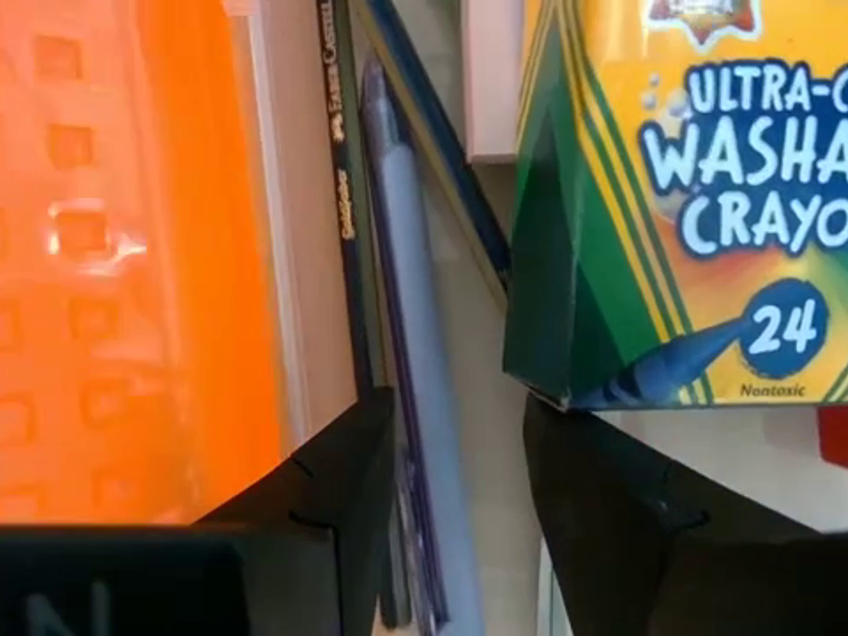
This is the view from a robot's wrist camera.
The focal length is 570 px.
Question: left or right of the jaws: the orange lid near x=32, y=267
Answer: left

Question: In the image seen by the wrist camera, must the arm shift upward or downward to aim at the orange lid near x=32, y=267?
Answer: up

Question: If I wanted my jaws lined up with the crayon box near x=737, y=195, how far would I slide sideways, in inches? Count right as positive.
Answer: +1.4

